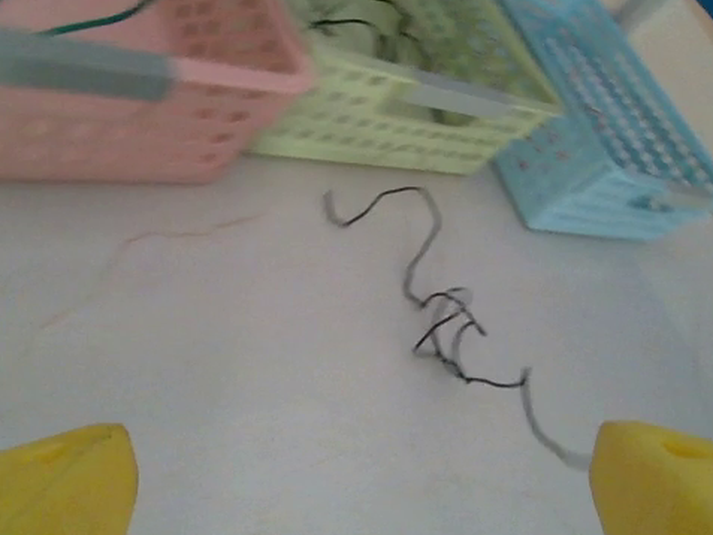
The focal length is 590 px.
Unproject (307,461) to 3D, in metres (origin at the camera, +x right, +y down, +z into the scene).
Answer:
(-0.020, 0.078, 0.244)

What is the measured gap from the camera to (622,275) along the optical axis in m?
0.485

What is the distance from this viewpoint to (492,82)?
1.351 feet

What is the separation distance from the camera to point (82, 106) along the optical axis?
202 mm

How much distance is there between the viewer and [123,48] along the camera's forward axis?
0.187m

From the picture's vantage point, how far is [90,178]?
246mm

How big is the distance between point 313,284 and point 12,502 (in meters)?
0.226

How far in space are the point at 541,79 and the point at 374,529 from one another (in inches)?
11.63

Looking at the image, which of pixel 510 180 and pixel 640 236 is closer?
pixel 510 180

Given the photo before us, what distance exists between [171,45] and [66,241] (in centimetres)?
14.3

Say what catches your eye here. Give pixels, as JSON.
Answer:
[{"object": "hair-fine reddish wire", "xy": [174, 235]}]

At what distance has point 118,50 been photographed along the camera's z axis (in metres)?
0.185

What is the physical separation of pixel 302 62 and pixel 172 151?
0.222 feet

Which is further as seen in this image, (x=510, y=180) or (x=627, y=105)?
(x=627, y=105)

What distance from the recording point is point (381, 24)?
1.529 feet

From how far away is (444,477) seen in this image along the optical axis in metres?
0.277

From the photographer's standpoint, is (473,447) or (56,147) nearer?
(56,147)

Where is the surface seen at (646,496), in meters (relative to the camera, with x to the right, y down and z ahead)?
(0.039, 0.031, 0.081)
